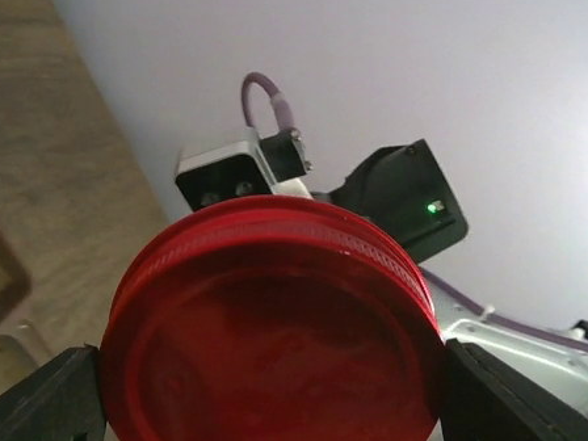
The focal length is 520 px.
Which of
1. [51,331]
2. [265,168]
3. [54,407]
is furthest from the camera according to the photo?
[51,331]

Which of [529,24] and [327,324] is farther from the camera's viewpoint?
[529,24]

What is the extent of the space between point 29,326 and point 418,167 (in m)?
0.33

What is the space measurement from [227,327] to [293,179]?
0.17m

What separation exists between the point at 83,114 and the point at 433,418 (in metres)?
0.66

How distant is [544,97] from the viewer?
71.3 centimetres

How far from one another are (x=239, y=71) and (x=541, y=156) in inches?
17.78

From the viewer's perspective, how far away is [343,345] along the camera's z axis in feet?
0.29

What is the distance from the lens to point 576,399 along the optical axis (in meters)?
0.42

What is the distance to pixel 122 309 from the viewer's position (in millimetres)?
85

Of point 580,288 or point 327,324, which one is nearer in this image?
point 327,324

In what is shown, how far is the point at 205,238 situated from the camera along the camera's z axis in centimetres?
8.4

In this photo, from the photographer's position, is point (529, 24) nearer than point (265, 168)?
No

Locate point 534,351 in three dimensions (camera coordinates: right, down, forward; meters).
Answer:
(0.185, 0.100, 0.410)

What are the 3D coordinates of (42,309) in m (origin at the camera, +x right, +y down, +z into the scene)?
(-0.232, 0.082, 0.467)

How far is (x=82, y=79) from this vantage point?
69.1 cm

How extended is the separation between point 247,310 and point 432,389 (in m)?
0.04

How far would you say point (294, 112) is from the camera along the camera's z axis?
2.500 ft

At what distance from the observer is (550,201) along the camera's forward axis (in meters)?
0.75

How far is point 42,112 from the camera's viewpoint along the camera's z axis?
57.7 cm

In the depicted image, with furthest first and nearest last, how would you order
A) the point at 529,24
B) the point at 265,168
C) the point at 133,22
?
the point at 133,22, the point at 529,24, the point at 265,168

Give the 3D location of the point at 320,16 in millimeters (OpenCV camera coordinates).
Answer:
(38, -292, 719)

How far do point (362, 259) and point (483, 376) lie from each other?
25mm
